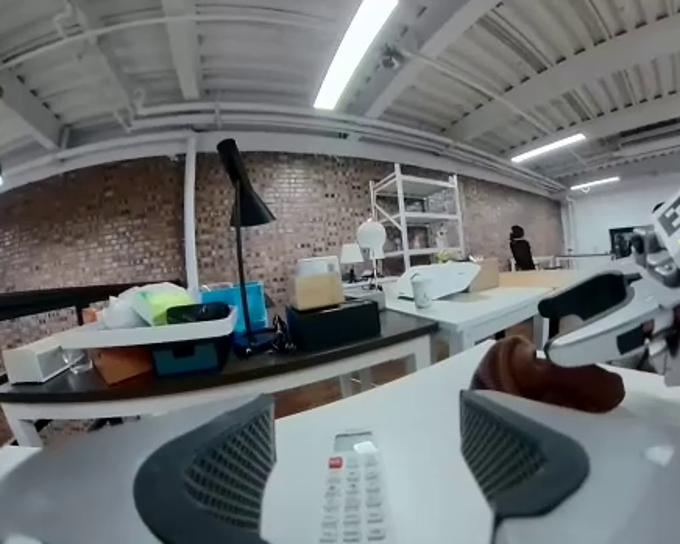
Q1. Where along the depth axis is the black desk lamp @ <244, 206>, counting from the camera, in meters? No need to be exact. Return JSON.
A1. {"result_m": 0.61}

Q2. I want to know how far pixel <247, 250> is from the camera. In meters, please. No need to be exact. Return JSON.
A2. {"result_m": 2.53}

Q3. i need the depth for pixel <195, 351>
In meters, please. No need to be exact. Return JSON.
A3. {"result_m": 0.43}

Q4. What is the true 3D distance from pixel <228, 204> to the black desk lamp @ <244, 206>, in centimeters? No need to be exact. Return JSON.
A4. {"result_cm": 217}

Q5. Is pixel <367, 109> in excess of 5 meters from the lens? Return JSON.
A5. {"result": false}

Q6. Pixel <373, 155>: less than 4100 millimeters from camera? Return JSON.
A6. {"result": true}

